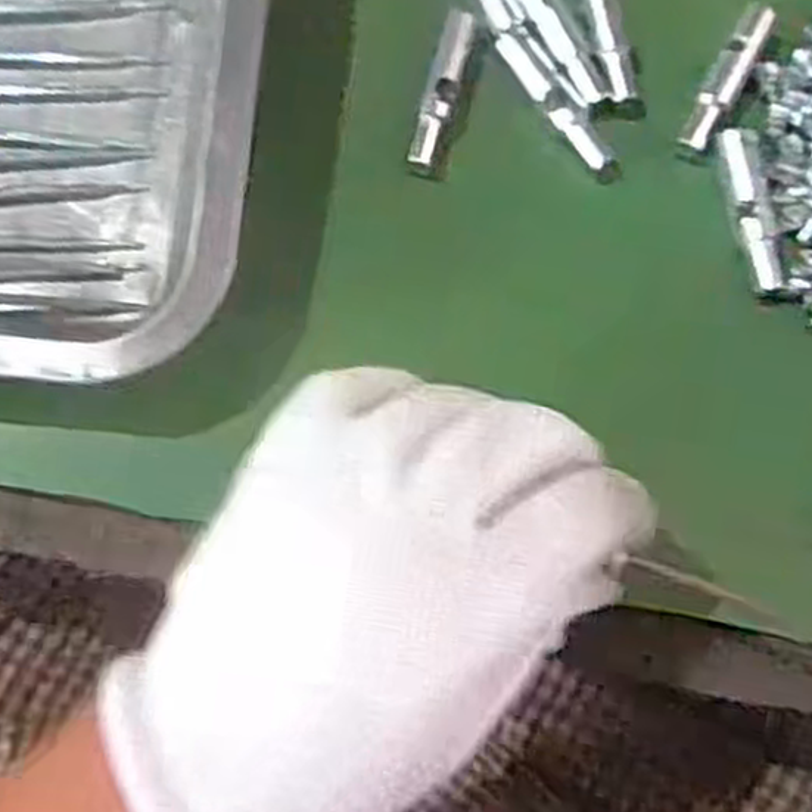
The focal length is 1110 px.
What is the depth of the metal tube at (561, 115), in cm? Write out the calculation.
Edge pixels: (499, 33), (614, 176)
Actual size ≈ 5.6 cm
Apparent size = √((614 - 499)² + (176 - 33)²) = 184 px
Depth = focal length × actual size / apparent size = 1110 × 5.6 / 184 = 33.8 cm
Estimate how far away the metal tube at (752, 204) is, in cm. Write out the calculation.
Edge pixels: (731, 127), (774, 300)
Actual size ≈ 5.4 cm
Apparent size = √((774 - 731)² + (300 - 127)²) = 178 px
Depth = focal length × actual size / apparent size = 1110 × 5.4 / 178 = 33.7 cm
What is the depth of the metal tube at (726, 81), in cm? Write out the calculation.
Edge pixels: (771, 7), (684, 155)
Actual size ≈ 5.3 cm
Apparent size = √((771 - 684)² + (155 - 7)²) = 172 px
Depth = focal length × actual size / apparent size = 1110 × 5.3 / 172 = 34.2 cm
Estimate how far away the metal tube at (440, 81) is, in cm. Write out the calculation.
Edge pixels: (470, 10), (422, 176)
Actual size ≈ 5.3 cm
Apparent size = √((470 - 422)² + (176 - 10)²) = 173 px
Depth = focal length × actual size / apparent size = 1110 × 5.3 / 173 = 34.0 cm
